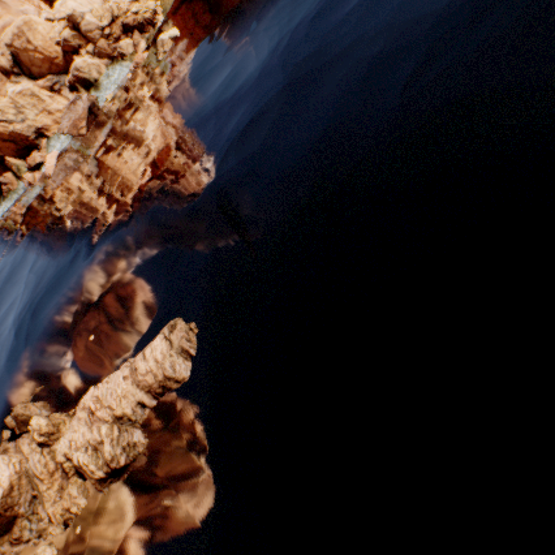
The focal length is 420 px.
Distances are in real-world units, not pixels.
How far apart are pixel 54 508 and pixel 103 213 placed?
15337mm

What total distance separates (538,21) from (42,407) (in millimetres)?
20093

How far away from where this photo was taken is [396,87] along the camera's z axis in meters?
12.0

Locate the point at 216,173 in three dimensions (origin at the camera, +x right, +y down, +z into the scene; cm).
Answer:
(-243, -415, 1670)

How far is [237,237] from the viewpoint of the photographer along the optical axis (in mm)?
13660

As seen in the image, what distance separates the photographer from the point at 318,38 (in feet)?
54.2

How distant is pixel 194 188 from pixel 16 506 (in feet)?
42.2

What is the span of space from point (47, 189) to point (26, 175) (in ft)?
24.2

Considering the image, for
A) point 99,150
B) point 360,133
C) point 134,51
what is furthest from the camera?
point 134,51

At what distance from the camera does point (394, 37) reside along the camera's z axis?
43.5ft

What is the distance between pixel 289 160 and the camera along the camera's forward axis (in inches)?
542

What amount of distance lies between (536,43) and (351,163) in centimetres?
491

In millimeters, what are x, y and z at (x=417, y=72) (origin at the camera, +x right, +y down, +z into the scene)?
(3934, -5765, 11729)

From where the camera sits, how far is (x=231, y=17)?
25.1 m

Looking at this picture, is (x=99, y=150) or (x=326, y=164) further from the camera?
(x=99, y=150)

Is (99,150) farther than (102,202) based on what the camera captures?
Yes

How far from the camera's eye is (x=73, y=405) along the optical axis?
15.4 meters

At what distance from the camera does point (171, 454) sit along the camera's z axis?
1093 cm

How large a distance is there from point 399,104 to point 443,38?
7.52 ft

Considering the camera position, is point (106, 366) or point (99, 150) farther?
point (99, 150)

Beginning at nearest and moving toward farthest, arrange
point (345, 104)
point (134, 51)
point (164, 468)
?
point (164, 468) → point (345, 104) → point (134, 51)

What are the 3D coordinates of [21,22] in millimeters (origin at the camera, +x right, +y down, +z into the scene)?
(-23066, -22950, 37633)

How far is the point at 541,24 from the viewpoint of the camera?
970cm
